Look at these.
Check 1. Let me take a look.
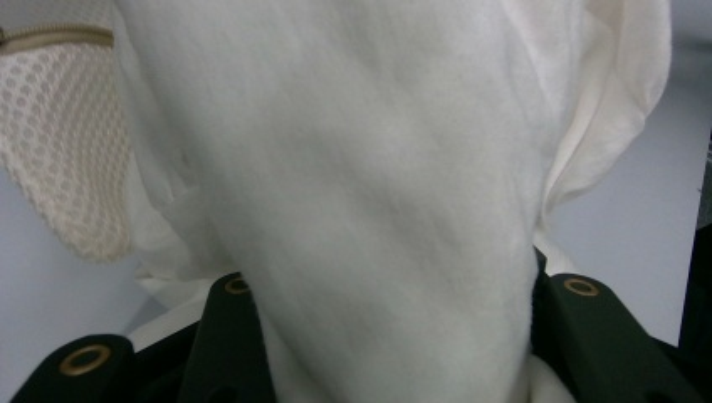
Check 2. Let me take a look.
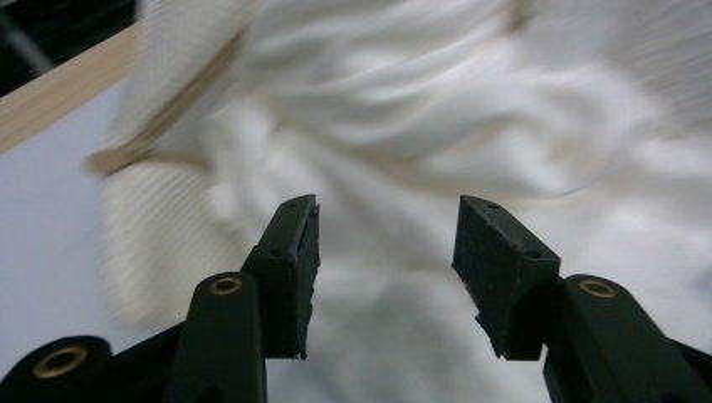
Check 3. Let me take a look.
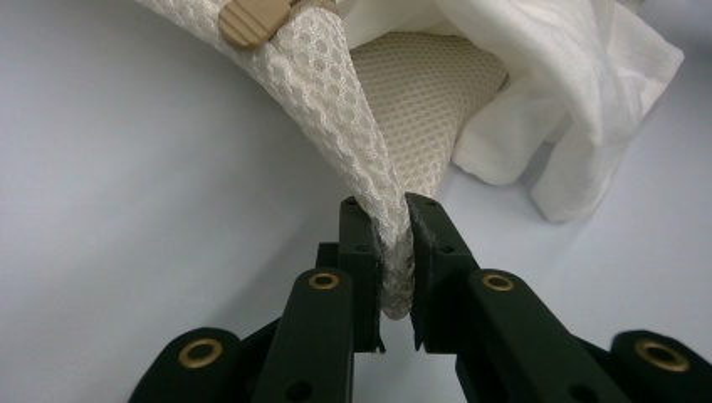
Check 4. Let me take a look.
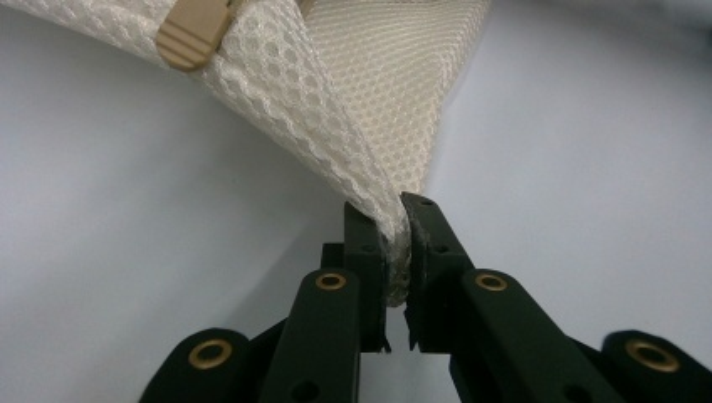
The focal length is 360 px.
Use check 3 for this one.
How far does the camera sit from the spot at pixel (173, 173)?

15.9 cm

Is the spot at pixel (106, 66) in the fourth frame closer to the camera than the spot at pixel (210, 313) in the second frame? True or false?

false

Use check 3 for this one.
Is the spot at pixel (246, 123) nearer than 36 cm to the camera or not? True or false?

true

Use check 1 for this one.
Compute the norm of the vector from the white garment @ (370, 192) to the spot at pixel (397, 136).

1.1 cm

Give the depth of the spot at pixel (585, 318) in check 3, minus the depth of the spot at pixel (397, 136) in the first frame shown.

9.7 cm

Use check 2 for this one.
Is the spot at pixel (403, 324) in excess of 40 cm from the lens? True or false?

false

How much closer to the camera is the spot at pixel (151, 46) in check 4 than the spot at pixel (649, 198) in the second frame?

13.0 cm

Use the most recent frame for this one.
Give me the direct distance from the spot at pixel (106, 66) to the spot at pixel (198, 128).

5.8 cm

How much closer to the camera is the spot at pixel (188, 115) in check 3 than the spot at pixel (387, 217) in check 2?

3.0 cm

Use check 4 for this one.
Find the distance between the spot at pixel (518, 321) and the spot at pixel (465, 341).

1.4 cm

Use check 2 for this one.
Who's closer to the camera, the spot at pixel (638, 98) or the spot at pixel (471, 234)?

the spot at pixel (471, 234)

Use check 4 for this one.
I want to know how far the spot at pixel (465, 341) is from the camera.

7.0 cm

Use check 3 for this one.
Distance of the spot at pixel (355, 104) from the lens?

8.6 cm

